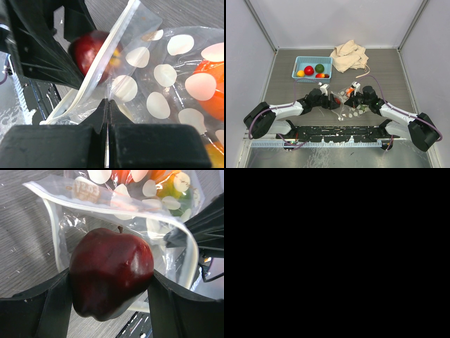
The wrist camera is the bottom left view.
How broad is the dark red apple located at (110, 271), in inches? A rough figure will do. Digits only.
3
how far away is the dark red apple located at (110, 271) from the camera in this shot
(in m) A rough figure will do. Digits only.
0.10
